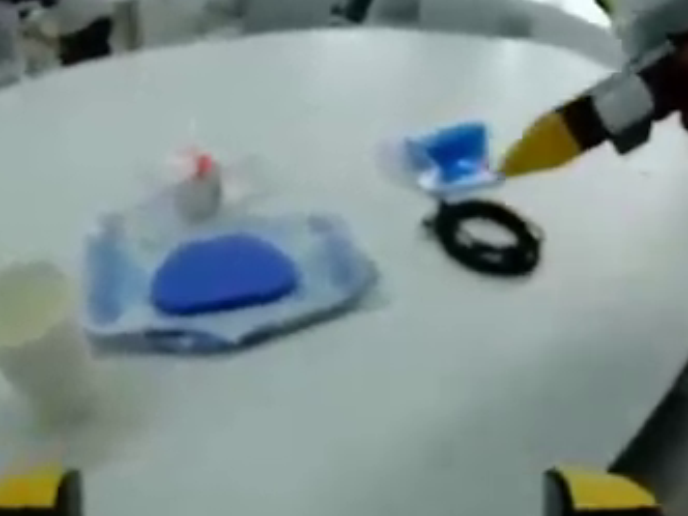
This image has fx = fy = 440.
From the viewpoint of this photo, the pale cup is 18 cm away.
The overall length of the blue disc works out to 11 cm.
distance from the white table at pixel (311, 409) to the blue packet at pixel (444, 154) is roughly 35 cm
